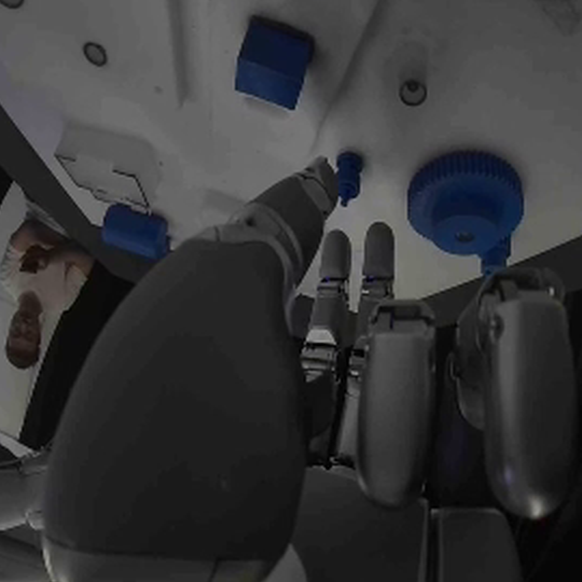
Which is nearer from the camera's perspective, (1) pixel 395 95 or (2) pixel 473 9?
(2) pixel 473 9

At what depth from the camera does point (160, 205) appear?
0.248m

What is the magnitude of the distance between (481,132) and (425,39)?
4.7cm

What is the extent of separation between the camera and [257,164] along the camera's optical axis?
0.172 meters

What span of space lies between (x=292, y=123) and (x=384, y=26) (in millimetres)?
55

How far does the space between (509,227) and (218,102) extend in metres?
0.161

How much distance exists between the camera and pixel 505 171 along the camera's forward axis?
11.7 cm

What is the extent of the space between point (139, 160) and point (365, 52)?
14.6 centimetres

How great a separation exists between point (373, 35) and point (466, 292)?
231 millimetres

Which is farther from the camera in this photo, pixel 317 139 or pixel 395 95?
pixel 317 139

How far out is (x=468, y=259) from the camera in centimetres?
20.6

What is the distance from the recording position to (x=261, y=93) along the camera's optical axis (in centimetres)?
9.2

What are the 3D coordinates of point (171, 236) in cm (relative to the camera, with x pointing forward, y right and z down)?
(30.2, -13.1, -4.9)

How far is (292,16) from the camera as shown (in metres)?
0.083

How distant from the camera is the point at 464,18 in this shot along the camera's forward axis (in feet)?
0.241

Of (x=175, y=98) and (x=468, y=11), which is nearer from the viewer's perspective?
(x=468, y=11)

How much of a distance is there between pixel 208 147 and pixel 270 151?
0.150 feet

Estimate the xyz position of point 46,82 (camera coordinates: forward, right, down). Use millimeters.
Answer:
(119, -143, -100)

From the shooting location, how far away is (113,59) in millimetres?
104

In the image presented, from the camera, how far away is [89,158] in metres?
0.160

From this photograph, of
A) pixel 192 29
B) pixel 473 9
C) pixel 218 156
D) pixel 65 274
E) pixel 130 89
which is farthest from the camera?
pixel 65 274

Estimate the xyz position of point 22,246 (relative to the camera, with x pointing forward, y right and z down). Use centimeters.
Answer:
(93.0, -114.6, -15.7)

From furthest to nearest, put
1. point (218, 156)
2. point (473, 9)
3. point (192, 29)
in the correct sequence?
1. point (218, 156)
2. point (192, 29)
3. point (473, 9)
